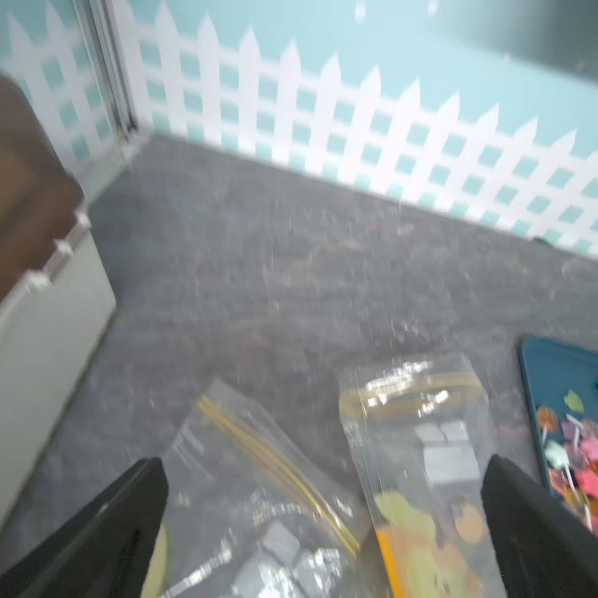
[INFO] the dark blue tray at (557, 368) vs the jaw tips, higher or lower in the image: higher
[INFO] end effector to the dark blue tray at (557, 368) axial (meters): 0.27
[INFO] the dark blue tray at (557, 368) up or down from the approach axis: down
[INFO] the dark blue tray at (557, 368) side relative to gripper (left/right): right
